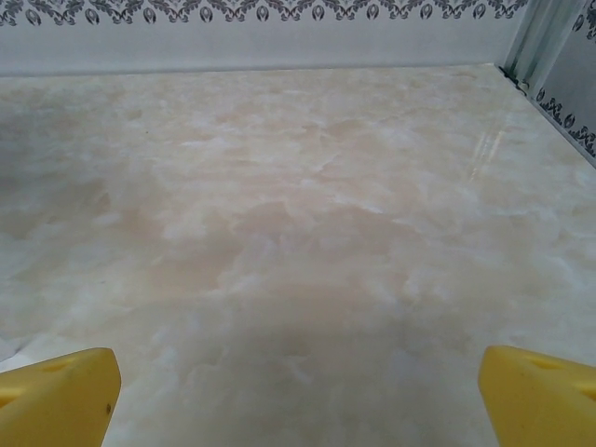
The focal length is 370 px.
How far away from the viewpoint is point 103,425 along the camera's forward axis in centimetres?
8.8

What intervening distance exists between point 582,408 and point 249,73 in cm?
38.8

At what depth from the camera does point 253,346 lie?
181 mm

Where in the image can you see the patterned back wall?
(278,12)

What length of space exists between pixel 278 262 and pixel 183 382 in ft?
0.267

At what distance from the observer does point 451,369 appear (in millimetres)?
174

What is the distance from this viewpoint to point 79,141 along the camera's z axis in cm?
30.0

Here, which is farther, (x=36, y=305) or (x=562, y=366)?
(x=36, y=305)

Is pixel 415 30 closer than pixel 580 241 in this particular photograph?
No

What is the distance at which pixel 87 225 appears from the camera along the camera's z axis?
0.235 meters

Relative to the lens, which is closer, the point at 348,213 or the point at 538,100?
the point at 348,213

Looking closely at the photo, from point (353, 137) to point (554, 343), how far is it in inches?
7.85

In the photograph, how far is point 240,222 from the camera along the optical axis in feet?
0.781

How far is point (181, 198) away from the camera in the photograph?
253 mm

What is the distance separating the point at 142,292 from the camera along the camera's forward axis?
20.1cm

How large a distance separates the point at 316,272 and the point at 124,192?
0.149 meters

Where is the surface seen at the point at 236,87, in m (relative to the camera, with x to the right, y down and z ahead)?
(-0.061, -0.139, 0.362)

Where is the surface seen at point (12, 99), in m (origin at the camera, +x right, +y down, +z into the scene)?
(-0.271, -0.122, 0.344)
